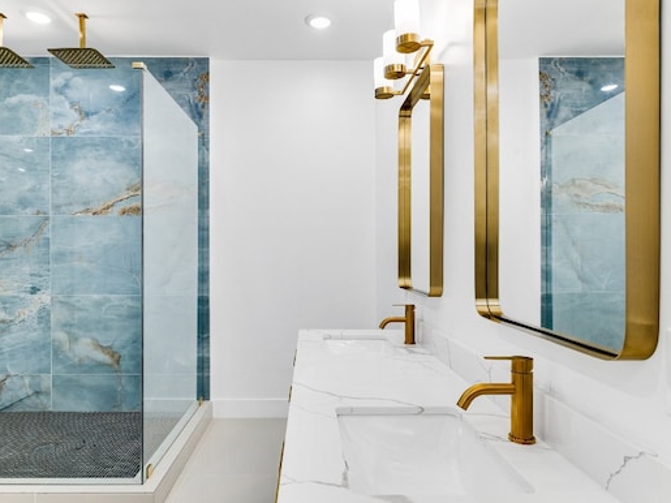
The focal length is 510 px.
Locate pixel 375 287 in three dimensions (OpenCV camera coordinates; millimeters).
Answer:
(282, 251, 3546)

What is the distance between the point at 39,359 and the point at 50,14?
1970mm

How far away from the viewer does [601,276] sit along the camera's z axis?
0.80m

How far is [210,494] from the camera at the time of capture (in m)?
2.39

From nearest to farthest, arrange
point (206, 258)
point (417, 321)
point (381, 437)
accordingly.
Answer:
point (381, 437) < point (417, 321) < point (206, 258)

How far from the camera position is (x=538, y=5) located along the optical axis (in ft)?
3.50

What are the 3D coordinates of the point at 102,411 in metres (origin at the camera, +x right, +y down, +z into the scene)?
(-1.37, 0.94, 2.95)

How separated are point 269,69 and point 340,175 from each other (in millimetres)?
887

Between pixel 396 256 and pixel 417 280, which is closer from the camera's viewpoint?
pixel 417 280

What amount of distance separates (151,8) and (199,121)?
830mm

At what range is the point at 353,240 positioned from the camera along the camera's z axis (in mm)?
3562

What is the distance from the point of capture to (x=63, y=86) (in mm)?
3016

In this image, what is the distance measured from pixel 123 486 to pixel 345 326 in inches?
69.6

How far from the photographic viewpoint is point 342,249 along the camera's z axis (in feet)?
11.7

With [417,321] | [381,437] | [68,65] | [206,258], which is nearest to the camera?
[381,437]

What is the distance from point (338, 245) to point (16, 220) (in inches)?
77.7

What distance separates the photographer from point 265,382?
11.5 feet

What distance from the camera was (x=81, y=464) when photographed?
2.33 m

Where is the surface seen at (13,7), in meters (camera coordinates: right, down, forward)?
(-1.75, -1.33, 2.73)

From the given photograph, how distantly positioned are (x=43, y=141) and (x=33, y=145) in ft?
0.20

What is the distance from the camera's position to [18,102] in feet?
9.76

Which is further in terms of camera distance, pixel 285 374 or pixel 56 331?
pixel 285 374

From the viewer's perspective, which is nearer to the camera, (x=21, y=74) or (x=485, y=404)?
(x=485, y=404)
